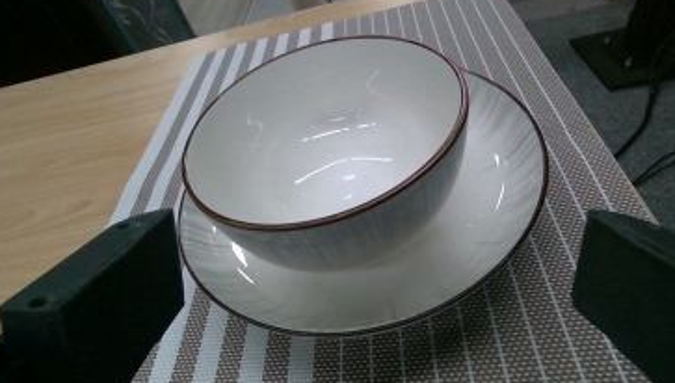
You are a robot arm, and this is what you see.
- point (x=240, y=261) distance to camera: 8 in
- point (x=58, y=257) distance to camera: 10 in
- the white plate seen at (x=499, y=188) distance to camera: 8 in
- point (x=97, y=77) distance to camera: 18 in
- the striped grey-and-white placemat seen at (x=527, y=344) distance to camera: 6 in
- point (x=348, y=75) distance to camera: 8 in
